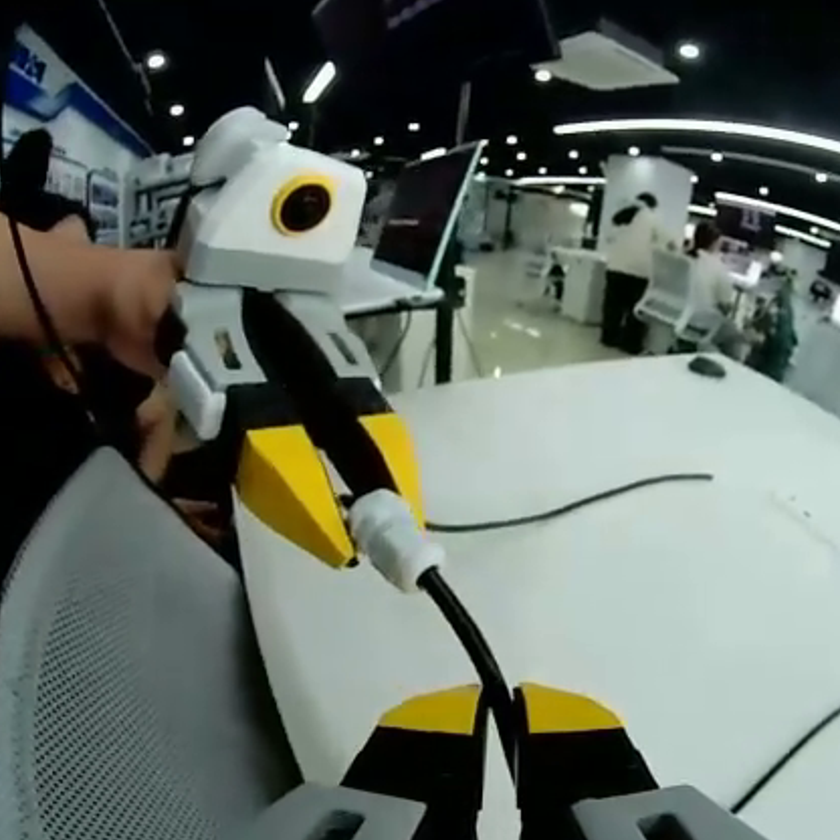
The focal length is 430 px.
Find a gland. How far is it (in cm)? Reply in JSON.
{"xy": [396, 542], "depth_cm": 11.7}
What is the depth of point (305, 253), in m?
0.155
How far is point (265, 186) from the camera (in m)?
0.123
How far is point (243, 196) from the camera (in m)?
0.120
